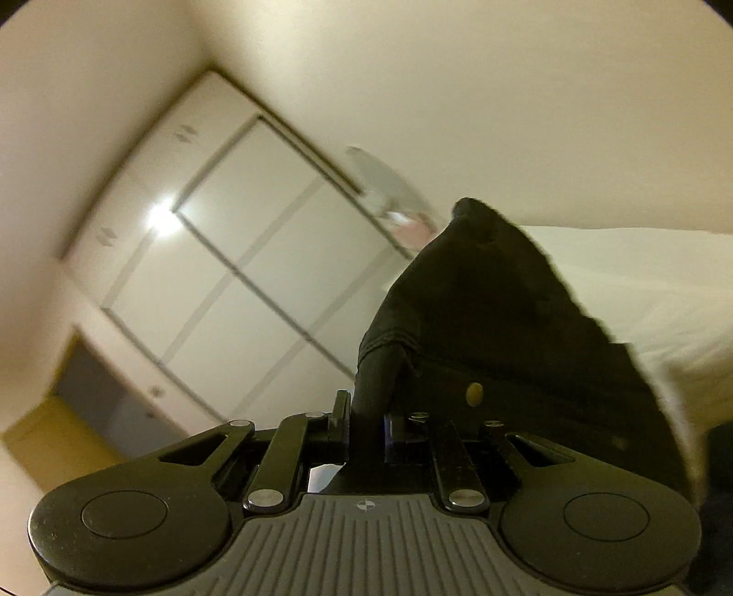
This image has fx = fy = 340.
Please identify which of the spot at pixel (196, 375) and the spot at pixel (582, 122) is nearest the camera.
The spot at pixel (582, 122).
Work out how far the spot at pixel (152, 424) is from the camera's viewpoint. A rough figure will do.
8 feet or so.
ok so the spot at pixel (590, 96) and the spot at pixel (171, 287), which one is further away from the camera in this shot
Farther: the spot at pixel (171, 287)
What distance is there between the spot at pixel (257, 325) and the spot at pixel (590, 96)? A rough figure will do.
About 7 feet.
